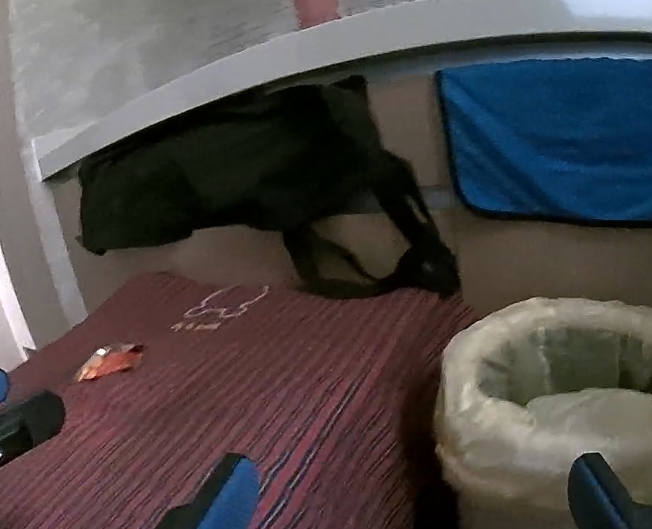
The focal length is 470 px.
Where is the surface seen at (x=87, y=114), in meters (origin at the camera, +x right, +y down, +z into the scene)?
(-0.640, -0.411, 1.073)

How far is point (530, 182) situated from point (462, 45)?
6.52 inches

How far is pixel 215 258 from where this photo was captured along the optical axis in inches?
29.65

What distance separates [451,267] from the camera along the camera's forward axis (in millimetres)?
510

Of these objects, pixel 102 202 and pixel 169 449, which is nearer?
pixel 169 449

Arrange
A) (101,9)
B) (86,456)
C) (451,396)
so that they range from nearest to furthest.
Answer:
(451,396)
(86,456)
(101,9)

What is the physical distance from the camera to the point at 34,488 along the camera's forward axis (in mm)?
324

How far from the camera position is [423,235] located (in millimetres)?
494

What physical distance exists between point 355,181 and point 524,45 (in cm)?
25.3

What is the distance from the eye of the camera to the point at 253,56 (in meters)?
0.559

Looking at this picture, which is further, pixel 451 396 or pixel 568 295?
pixel 568 295

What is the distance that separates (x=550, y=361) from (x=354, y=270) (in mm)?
277

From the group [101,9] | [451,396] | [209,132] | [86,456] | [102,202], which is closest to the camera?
[451,396]

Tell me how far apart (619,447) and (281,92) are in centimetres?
52.1

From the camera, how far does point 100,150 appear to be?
0.808 m

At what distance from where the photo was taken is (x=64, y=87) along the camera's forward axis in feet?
3.279

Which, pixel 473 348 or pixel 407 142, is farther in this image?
pixel 407 142

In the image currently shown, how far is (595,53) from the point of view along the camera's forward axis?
1.248ft

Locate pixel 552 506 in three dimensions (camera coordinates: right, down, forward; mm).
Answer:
(145, 157, 247)

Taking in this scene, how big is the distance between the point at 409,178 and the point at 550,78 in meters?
0.187

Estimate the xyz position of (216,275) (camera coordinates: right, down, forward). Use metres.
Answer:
(-0.185, 0.015, 0.766)

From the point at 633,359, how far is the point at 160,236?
2.392 feet

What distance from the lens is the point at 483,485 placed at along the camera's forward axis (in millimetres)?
281
